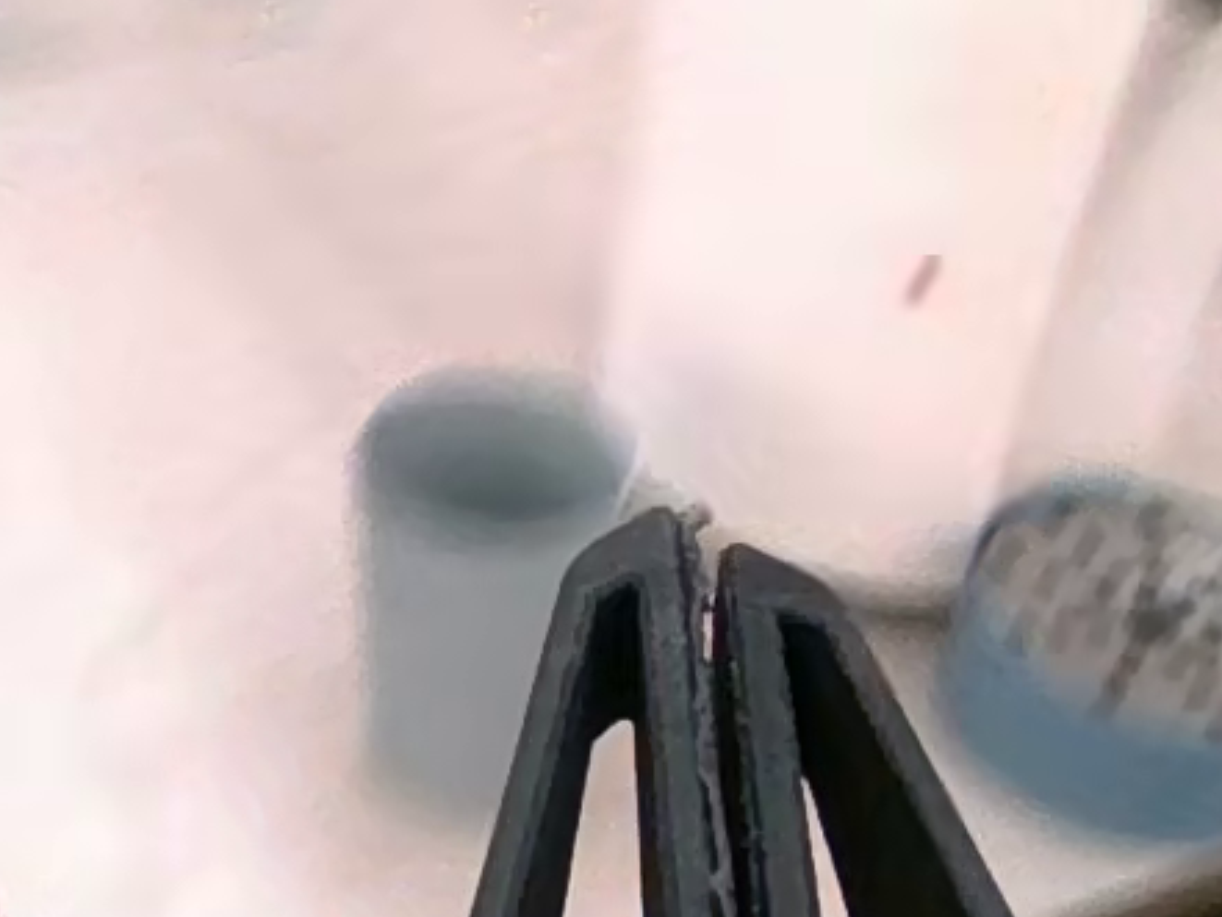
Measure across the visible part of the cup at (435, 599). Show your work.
Physical size ≈ 12.3 cm
Edges: (366, 746), (545, 371)
Apparent size = √((545 - 366)² + (746 - 371)²) = 416 px
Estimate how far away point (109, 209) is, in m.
0.806
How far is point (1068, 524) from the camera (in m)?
0.600
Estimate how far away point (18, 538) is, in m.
0.626
